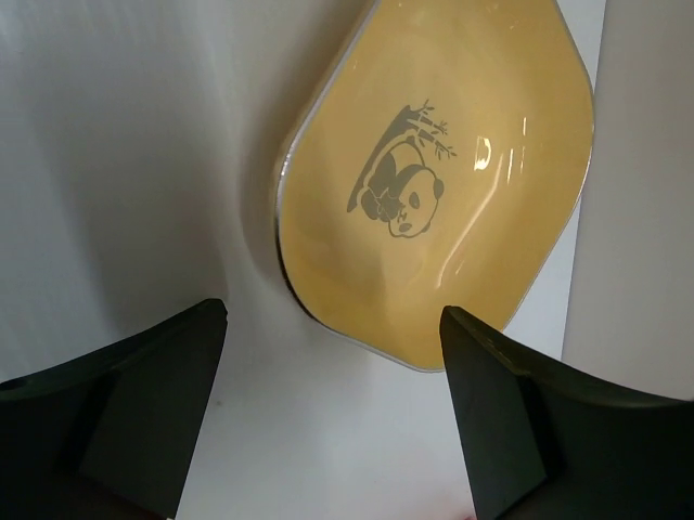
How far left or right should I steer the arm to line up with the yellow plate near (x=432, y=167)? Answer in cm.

4.3cm to the right

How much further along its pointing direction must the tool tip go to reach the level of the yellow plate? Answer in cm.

6.9cm

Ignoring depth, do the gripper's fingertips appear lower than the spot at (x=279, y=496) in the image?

no

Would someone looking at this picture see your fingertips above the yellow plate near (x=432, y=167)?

no

